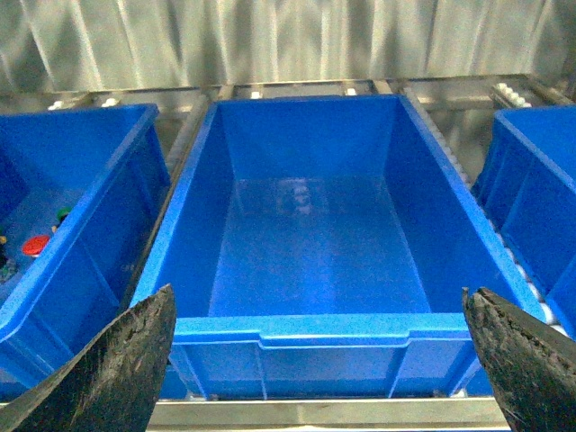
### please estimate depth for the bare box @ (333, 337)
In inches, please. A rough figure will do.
12 inches

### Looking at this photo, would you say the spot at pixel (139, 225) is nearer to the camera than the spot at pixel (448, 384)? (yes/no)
No

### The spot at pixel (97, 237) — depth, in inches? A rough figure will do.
18 inches

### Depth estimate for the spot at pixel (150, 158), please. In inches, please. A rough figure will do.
26 inches

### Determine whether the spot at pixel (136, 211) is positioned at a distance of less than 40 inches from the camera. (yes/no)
Yes

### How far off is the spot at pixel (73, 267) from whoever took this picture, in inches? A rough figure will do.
16 inches

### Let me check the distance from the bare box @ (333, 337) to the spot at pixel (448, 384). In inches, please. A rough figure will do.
7 inches

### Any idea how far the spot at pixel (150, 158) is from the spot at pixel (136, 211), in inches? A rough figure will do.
5 inches

